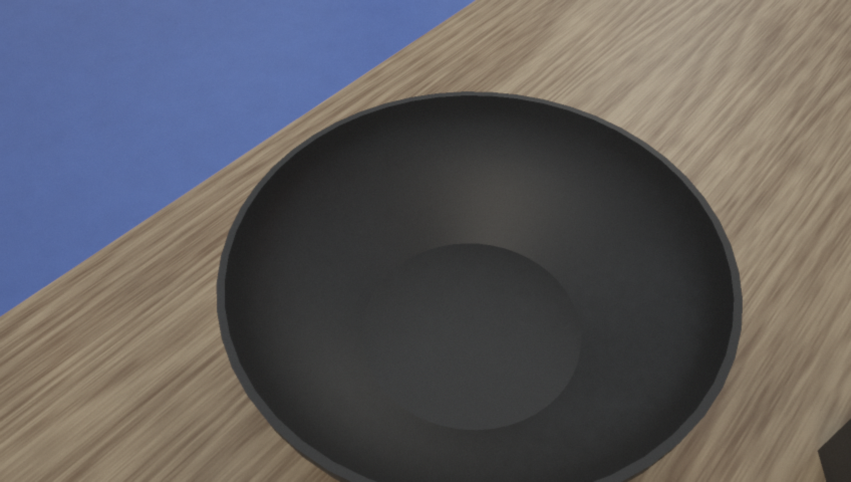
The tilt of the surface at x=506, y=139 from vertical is 30 degrees.
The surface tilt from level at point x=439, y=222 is 30 degrees.
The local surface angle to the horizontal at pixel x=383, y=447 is 37 degrees.
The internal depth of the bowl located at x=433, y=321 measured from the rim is 55 millimeters.
